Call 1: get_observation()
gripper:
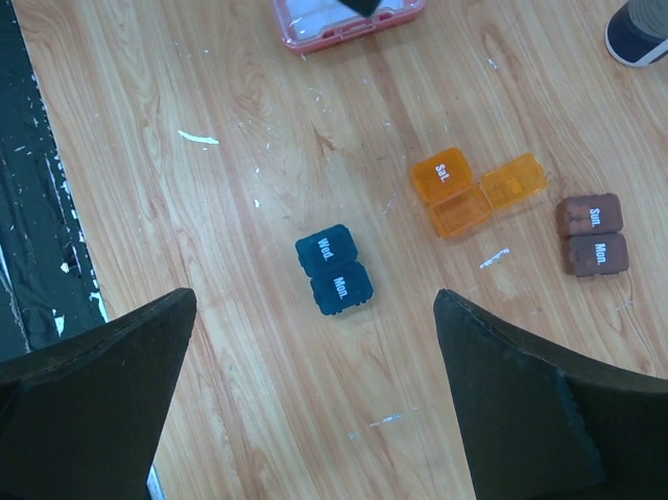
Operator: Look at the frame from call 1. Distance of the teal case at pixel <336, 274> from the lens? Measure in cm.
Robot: Looks like 28.6 centimeters.
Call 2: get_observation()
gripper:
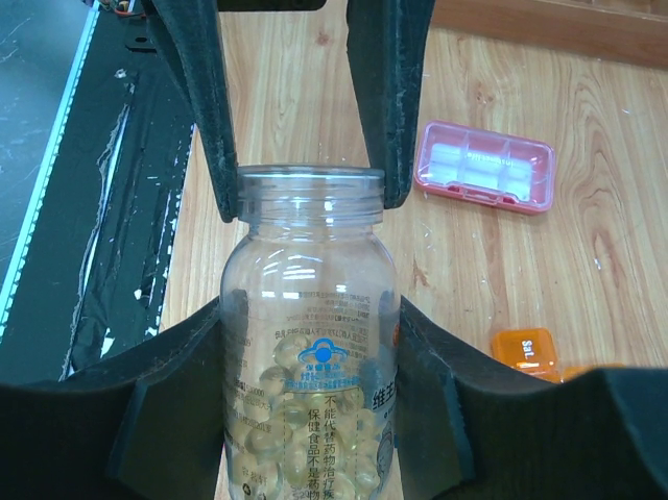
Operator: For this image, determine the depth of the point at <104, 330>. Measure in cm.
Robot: It's 31.0 centimeters away.
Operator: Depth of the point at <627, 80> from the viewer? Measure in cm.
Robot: Maybe 39.8 centimeters.
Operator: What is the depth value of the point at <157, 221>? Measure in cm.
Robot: It's roughly 34.2 centimeters from the lens.
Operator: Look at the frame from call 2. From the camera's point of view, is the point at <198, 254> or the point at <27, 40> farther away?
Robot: The point at <27, 40> sits farther back.
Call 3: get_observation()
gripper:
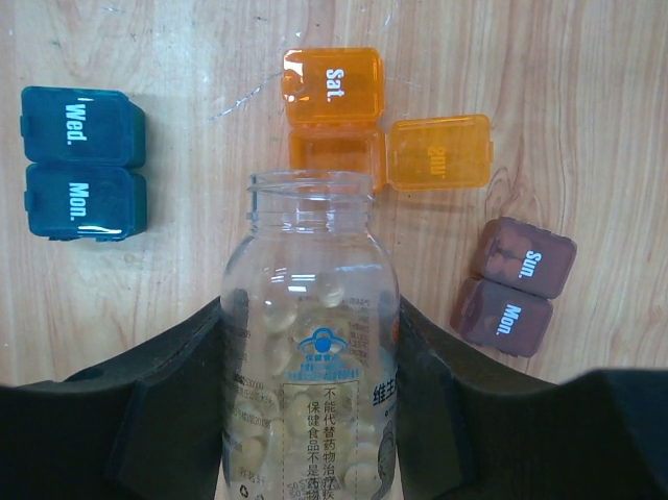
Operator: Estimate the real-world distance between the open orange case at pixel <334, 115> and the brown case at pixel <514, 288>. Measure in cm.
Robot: ~10.7 centimeters
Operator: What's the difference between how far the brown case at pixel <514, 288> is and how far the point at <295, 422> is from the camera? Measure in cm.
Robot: The brown case at pixel <514, 288> is farther by 8.2 centimeters.
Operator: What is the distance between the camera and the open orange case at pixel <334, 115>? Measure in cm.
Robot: Somewhere near 16.1 centimeters.
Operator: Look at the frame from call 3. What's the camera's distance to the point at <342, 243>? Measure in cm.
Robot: Depth: 10.4 centimeters.
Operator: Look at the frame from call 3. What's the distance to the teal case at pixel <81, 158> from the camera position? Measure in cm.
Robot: Looks like 15.5 centimeters.
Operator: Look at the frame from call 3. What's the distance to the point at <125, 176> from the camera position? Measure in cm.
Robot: 15.7 centimeters from the camera.
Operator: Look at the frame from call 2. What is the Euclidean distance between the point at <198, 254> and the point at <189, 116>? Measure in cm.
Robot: Roughly 13.9 centimeters.
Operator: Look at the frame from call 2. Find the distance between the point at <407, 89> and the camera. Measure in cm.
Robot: Maybe 9.9 centimeters.
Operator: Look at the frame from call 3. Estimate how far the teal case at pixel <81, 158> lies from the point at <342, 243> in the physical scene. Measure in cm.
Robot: That's roughly 11.6 centimeters.
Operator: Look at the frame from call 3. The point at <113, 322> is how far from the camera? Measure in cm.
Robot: It's roughly 18.7 centimeters from the lens.
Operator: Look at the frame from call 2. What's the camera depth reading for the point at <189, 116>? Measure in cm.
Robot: Estimated at 37.7 centimeters.
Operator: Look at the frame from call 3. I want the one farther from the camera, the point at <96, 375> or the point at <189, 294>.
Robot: Looks like the point at <189, 294>.
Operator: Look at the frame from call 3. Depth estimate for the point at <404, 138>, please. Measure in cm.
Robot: The camera is 16.3 centimeters from the point at <404, 138>.
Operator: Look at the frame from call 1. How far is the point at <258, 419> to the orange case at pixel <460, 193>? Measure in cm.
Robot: My estimate is 22.3 centimeters.
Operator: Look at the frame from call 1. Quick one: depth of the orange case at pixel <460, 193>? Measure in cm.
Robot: It's about 29.2 centimeters away.
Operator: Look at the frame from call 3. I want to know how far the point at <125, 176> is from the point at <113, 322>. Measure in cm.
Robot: I get 7.2 centimeters.
